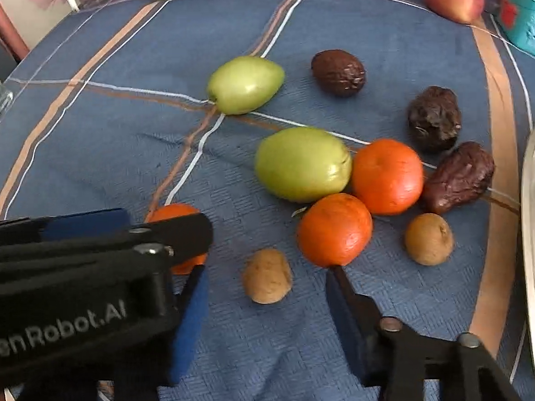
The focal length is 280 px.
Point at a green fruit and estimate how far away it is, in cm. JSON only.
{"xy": [303, 164], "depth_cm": 12.7}
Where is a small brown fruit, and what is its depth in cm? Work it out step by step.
Location: (267, 274)
Edges: (260, 250), (273, 302)
Span in pixels = √((273 − 260)² + (302 − 250)²) = 54 px
Real span ≈ 2.5 cm
Distance = focal length × real span ÷ span in pixels = 280 × 2.5 ÷ 54 = 13.0 cm
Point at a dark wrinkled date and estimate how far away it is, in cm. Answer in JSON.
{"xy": [464, 174], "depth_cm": 11.7}
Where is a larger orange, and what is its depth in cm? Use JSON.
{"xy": [386, 168], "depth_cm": 12.1}
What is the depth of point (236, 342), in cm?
12.4
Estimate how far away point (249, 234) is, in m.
0.147
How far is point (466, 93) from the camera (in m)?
0.160
